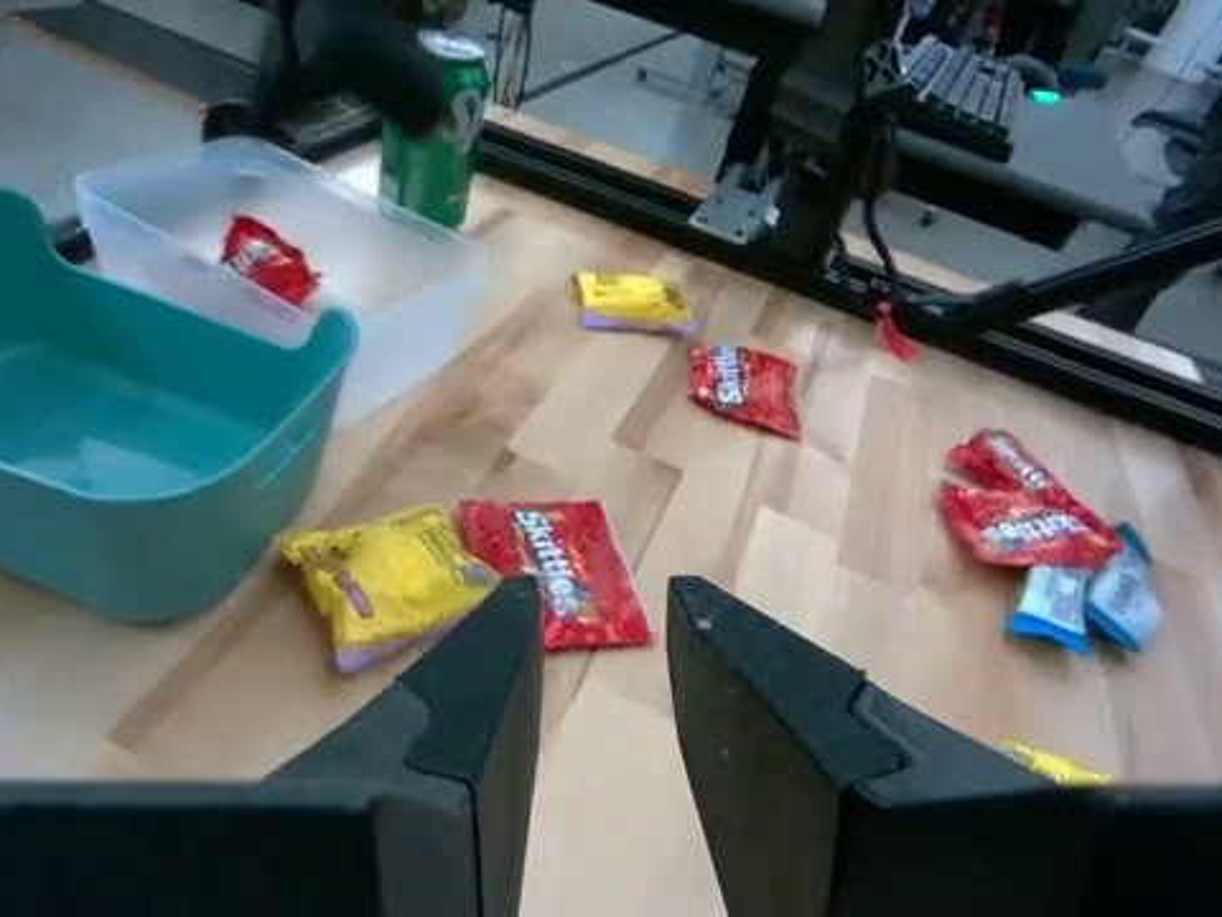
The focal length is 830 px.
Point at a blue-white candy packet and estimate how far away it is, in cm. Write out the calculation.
Pixel: (1047, 615)
Endpoints: (1018, 605), (1082, 611)
Size in pixels = sqrt((1082 - 1018)^2 + (611 - 605)^2) = 64 px
True size ≈ 3.2 cm
Depth = focal length * true size / size in pixels = 830 * 3.2 / 64 = 41.5 cm
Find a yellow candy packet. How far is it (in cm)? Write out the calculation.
Pixel: (398, 582)
Endpoints: (316, 605), (458, 534)
Size in pixels = sqrt((458 - 316)^2 + (605 - 534)^2) = 159 px
True size ≈ 6.5 cm
Depth = focal length * true size / size in pixels = 830 * 6.5 / 159 = 33.9 cm
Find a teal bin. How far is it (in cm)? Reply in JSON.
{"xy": [62, 424], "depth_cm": 36.7}
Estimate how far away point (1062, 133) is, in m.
1.03
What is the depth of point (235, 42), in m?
3.54
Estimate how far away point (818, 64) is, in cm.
56.6
